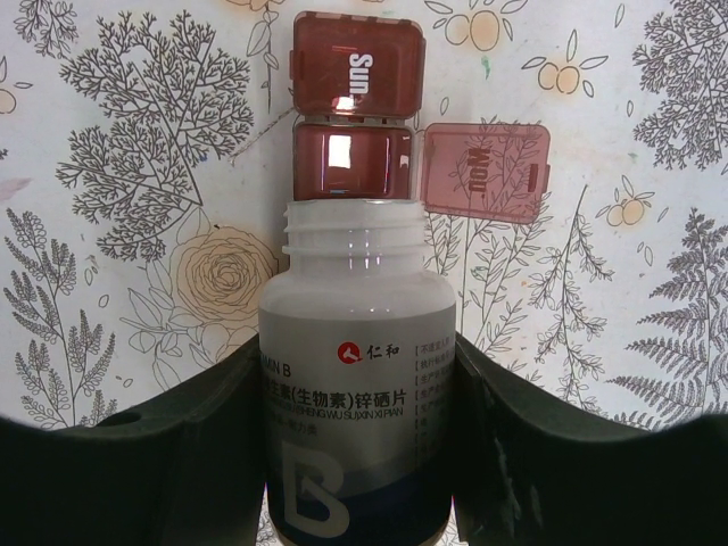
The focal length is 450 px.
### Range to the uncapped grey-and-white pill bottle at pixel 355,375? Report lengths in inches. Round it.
4 inches, roughly.

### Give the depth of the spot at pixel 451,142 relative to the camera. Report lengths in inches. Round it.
I'd estimate 5 inches.

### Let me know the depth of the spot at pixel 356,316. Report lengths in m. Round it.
I'd say 0.09 metres.

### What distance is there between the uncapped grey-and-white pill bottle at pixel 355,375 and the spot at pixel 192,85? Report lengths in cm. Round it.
Roughly 11 centimetres.

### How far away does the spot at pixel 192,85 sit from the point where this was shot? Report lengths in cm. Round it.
It's about 15 centimetres away.

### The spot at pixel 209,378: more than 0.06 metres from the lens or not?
Yes.

